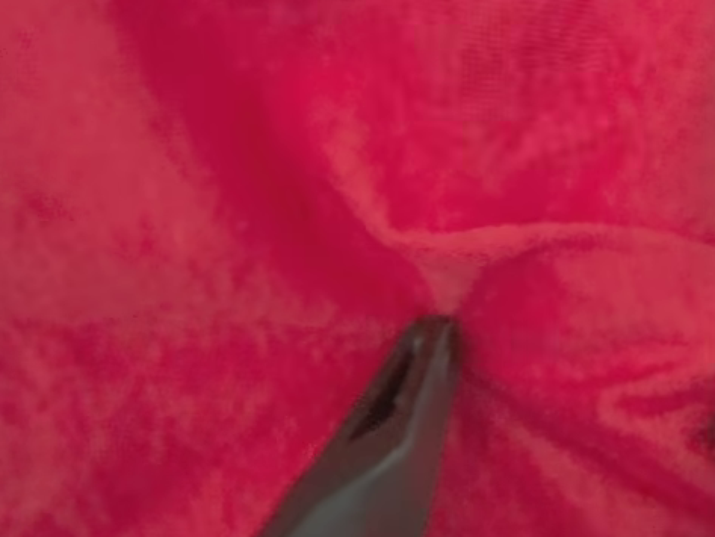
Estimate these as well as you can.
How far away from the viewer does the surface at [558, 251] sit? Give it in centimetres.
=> Roughly 9.5 centimeters.
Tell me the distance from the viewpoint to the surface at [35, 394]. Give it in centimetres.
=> Estimated at 12.5 centimeters.
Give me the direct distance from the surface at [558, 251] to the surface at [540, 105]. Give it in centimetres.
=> Looks like 2.1 centimeters.
